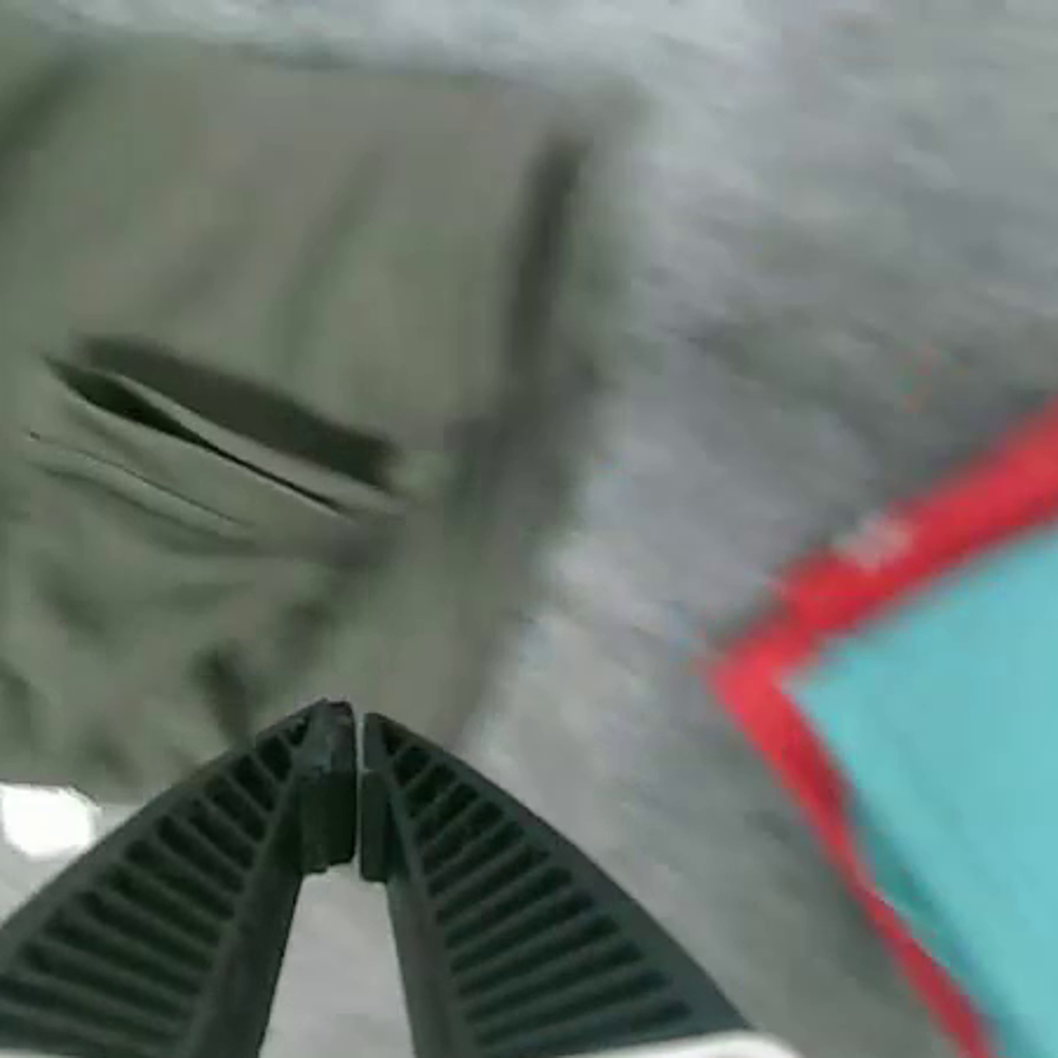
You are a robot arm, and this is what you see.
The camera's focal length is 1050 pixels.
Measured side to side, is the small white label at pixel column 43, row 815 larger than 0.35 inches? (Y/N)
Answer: Y.
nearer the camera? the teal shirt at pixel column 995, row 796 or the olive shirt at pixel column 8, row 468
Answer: The teal shirt.
